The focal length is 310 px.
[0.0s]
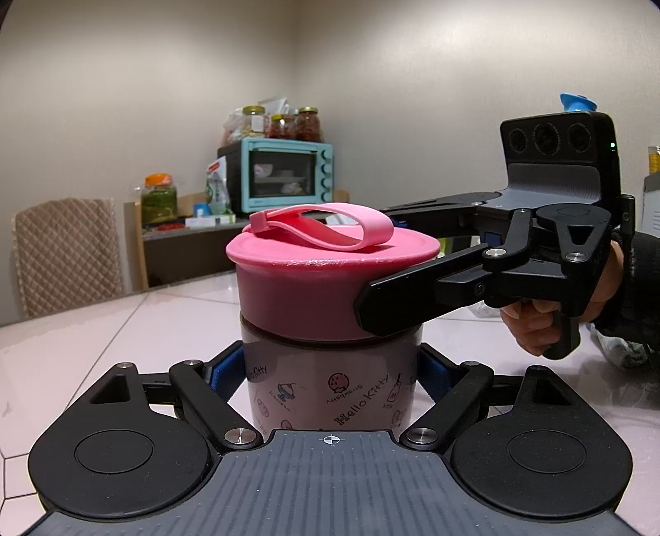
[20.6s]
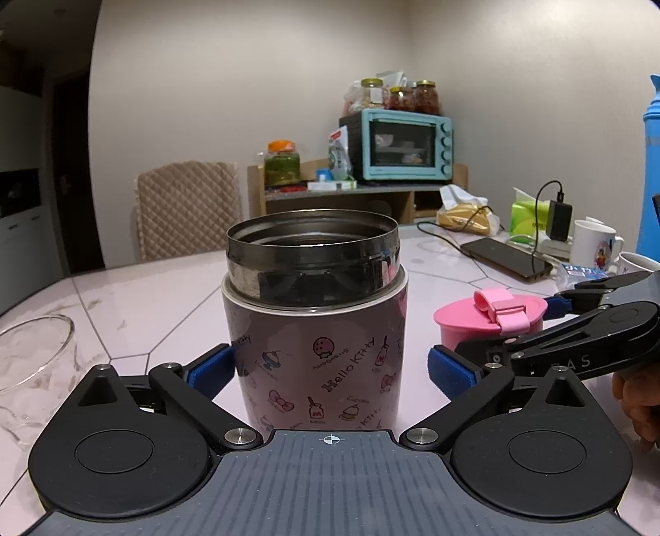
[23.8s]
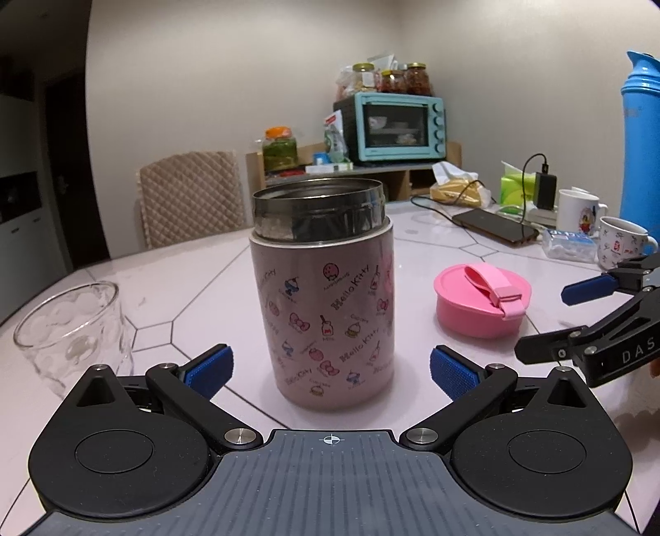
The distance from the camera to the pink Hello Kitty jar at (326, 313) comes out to 6 in.
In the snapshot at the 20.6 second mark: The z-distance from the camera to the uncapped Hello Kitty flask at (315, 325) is 4 in.
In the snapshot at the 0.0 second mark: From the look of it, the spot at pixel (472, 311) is 16 in from the camera.
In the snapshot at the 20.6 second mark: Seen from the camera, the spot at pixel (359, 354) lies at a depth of 4 in.
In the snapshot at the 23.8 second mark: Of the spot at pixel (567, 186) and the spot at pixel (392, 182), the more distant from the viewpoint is the spot at pixel (392, 182).
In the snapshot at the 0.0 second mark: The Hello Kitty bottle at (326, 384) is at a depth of 4 in.
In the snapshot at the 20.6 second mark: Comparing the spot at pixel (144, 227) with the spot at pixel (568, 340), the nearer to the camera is the spot at pixel (568, 340).
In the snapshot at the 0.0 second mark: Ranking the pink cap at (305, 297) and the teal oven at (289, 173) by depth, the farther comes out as the teal oven.
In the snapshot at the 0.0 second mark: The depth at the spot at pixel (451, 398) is 3 in.
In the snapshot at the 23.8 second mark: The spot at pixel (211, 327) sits 11 in from the camera.
